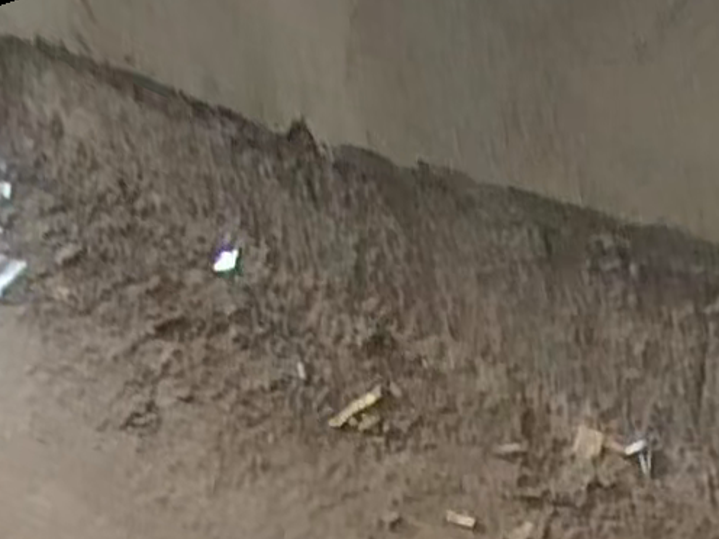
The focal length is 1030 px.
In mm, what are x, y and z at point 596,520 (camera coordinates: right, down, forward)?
(208, 221, 909)

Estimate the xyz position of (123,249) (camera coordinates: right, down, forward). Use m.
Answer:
(-0.332, -0.028, 1.449)

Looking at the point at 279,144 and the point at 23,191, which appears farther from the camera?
the point at 23,191

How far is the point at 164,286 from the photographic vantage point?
1355mm

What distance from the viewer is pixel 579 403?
1006 millimetres

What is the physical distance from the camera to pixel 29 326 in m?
1.290

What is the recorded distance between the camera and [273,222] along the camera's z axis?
4.154 ft

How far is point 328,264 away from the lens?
120.7cm

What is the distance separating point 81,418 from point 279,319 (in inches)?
10.33

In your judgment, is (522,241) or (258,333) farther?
(258,333)

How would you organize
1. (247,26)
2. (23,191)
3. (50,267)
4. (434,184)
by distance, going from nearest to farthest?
(434,184)
(247,26)
(50,267)
(23,191)

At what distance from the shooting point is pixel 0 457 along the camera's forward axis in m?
1.086

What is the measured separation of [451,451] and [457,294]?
0.163 meters

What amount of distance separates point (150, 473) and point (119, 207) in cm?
56.7

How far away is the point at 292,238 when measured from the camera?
1.240 meters

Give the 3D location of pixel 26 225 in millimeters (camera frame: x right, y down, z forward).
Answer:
(-495, -66, 1529)

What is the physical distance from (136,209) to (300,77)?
1.697 ft

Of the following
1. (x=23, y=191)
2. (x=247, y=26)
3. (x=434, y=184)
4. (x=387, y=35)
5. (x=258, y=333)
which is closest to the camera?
(x=387, y=35)

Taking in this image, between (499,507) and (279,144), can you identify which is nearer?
(499,507)

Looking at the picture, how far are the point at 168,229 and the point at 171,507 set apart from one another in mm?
520

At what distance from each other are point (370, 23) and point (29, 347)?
0.610m

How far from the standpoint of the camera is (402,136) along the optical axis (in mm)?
996

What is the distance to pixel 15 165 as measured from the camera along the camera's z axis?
1649 millimetres
